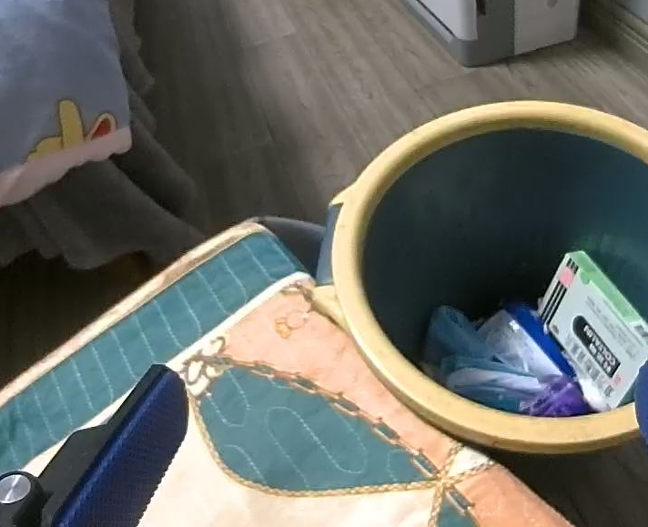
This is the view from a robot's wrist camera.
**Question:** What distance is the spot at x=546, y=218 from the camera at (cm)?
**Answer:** I'd say 45.1 centimeters.

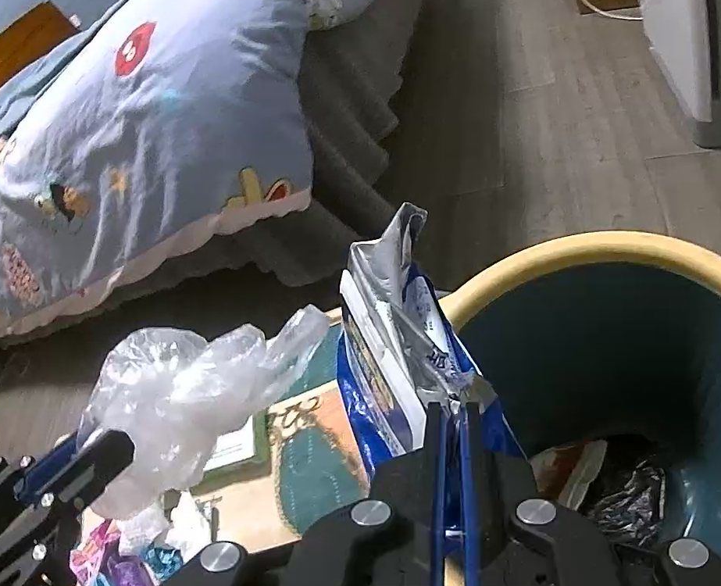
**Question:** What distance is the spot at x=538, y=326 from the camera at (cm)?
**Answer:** I'd say 33.5 centimeters.

